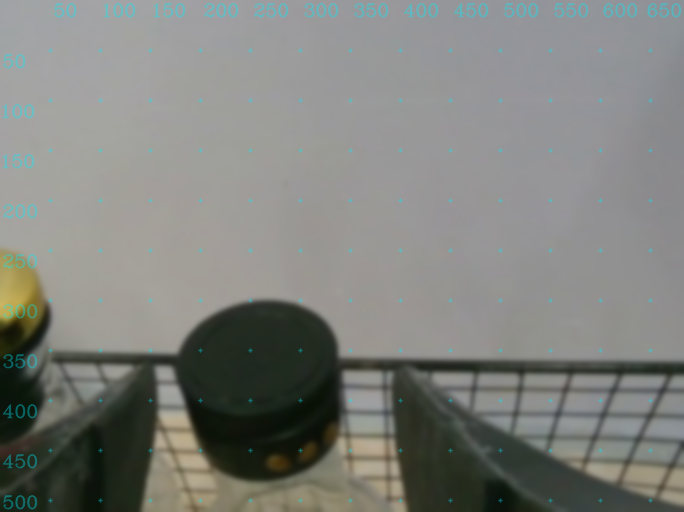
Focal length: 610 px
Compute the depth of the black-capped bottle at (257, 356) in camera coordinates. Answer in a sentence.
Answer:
The black-capped bottle at (257, 356) has a depth from the camera of 11.5 cm.
